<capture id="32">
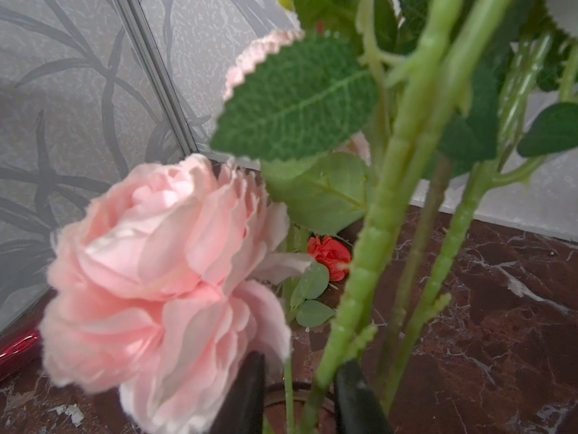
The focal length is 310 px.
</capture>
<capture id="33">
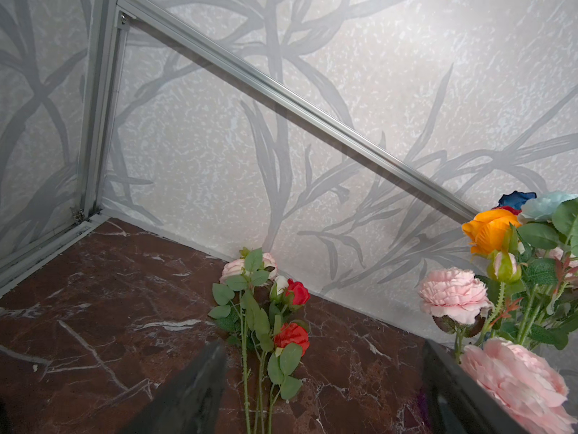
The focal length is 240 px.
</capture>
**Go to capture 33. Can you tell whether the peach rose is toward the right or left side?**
Right

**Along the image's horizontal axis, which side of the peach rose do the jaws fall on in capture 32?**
Right

